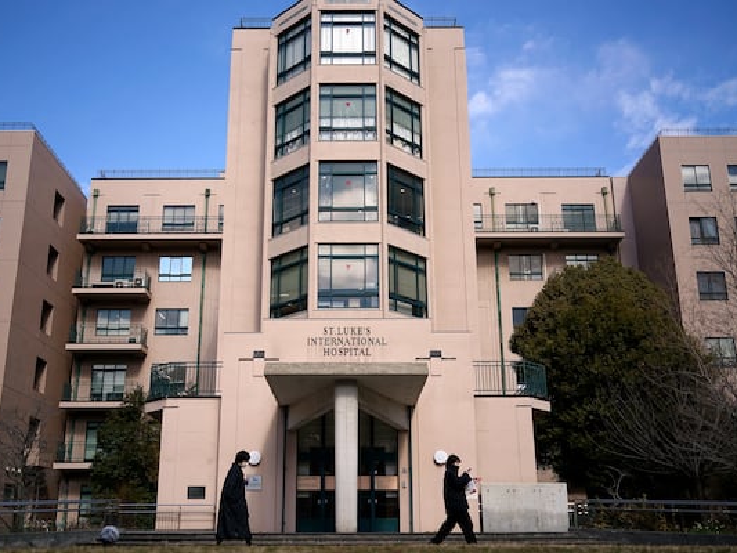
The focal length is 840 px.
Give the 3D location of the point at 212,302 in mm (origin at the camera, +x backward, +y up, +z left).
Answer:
(-41878, -1284, 7848)

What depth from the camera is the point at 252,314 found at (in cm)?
2899

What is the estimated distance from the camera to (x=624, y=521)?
25132 millimetres

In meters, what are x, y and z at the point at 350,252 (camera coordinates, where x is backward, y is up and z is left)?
(-27.45, 0.79, 0.59)

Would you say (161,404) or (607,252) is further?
(607,252)

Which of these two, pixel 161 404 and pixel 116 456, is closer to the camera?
pixel 161 404

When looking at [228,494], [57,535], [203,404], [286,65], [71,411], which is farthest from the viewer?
[71,411]

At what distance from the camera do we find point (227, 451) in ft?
82.8

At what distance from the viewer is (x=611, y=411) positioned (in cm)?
3251

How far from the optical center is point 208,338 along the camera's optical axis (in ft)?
135

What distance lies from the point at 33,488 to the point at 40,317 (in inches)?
309

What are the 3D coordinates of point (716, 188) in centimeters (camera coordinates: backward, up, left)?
(-4029, 419, -1662)

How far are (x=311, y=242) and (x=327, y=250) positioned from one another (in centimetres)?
57

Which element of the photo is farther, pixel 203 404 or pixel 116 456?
pixel 116 456

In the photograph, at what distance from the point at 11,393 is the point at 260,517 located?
16.5 m

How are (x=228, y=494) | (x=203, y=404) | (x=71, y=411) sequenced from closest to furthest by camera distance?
(x=228, y=494), (x=203, y=404), (x=71, y=411)

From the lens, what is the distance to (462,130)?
3127 cm

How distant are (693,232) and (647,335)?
8.25 m

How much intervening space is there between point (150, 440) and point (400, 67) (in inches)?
754

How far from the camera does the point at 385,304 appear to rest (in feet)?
87.3

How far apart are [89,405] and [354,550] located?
28.9 m

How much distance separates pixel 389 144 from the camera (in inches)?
1145

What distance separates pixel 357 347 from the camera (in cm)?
2539
